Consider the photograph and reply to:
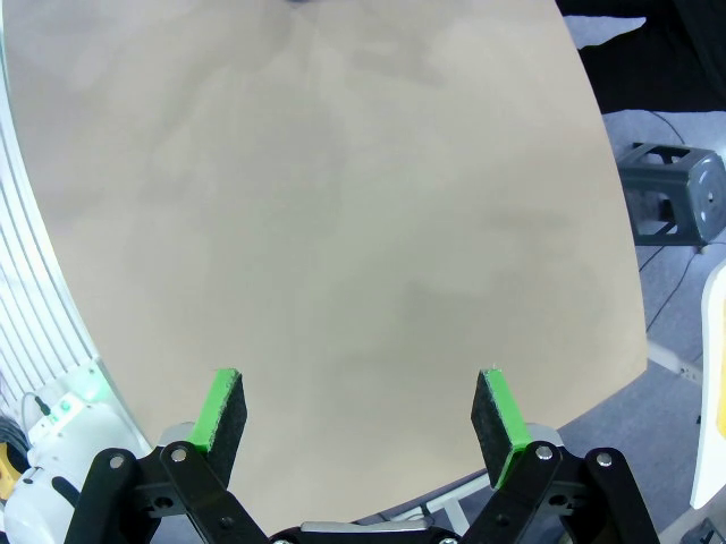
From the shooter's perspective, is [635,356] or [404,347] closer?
[404,347]

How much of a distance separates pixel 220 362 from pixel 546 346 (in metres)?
0.347

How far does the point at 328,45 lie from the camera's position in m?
0.335

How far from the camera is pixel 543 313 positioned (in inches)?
16.38

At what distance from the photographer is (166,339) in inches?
14.45

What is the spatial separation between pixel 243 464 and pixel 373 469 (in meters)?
0.145

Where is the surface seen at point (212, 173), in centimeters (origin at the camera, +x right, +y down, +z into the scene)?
(-13.9, -9.7, 34.5)

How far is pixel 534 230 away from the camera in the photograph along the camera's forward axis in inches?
15.60

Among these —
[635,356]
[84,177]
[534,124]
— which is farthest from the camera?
[635,356]

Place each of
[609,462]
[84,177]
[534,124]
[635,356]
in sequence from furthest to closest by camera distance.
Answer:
[635,356] > [534,124] > [84,177] > [609,462]

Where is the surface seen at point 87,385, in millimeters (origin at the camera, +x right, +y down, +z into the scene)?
(-402, 152, 482)

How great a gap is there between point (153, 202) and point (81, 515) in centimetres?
33.3

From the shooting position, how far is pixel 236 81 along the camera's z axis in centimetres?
33.1

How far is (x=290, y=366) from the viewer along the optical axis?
389 mm

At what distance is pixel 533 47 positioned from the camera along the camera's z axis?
35.8 cm

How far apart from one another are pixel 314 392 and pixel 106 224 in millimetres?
266

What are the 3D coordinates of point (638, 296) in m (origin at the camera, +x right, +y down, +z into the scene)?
(0.340, 0.020, 0.433)

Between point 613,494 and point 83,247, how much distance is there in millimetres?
437

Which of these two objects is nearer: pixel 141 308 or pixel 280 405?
pixel 141 308

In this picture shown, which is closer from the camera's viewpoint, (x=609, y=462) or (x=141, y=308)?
(x=609, y=462)

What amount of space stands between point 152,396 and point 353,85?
14.46 inches

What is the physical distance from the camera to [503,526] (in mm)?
68

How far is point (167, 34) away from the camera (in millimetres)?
310
